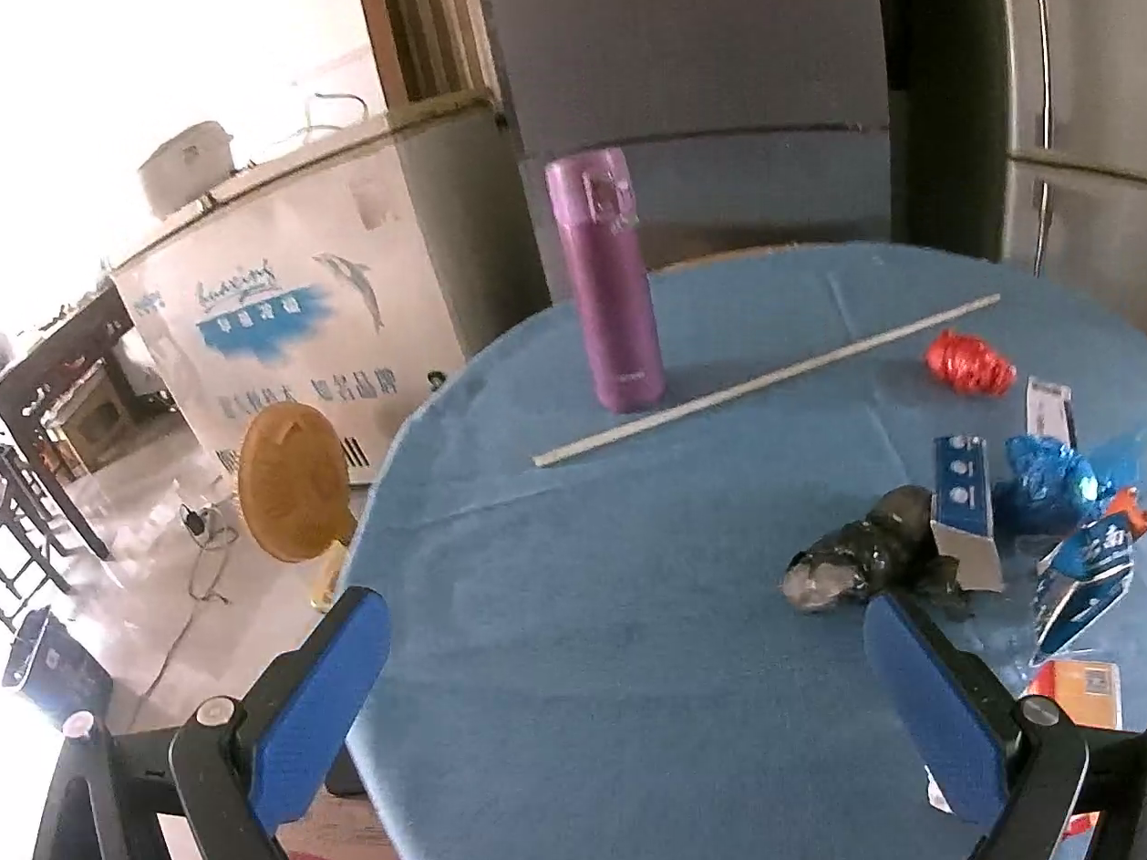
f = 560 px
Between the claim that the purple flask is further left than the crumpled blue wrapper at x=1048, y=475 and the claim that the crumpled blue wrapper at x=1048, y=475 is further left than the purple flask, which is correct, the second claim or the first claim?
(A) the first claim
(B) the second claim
A
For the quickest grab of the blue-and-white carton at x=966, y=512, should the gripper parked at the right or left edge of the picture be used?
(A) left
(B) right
B
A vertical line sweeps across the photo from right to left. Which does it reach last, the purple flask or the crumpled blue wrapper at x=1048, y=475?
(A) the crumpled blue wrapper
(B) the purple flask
B
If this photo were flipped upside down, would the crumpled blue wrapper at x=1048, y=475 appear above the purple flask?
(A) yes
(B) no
A
